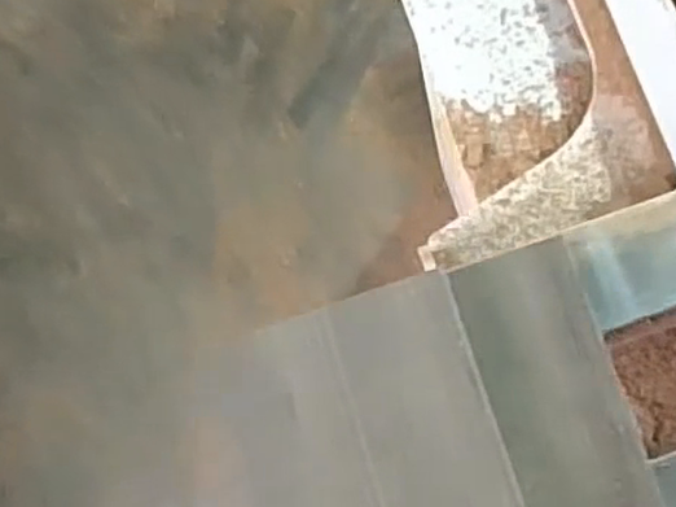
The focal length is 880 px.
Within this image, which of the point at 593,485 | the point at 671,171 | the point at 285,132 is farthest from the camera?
the point at 285,132

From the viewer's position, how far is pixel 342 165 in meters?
1.499

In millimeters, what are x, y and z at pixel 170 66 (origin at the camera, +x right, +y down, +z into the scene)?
(-289, -320, 1586)

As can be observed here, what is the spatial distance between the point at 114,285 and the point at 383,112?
543 mm

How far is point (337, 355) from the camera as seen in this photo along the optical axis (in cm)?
45.8

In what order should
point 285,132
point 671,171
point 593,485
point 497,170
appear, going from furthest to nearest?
point 285,132 > point 497,170 > point 671,171 > point 593,485

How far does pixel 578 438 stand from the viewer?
1.442 ft

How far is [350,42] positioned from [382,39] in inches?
2.24

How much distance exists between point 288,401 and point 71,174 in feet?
4.030

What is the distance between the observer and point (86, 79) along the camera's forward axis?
5.306 feet

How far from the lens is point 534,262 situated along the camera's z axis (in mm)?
465

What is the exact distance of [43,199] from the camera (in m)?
1.579

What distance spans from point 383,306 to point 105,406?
1.149m

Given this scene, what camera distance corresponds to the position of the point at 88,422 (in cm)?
150.1

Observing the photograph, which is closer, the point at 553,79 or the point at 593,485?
the point at 593,485

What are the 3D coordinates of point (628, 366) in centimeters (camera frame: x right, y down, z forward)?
(27.4, 10.7, 81.5)

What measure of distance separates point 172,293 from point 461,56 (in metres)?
0.764

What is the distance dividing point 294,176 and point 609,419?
111.7 cm

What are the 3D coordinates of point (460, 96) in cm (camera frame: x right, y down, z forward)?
(12.5, -15.7, 91.0)

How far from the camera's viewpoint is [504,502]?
0.425 meters

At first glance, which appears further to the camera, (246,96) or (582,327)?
(246,96)

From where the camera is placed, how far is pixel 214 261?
150.7 centimetres

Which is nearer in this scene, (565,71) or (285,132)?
(565,71)
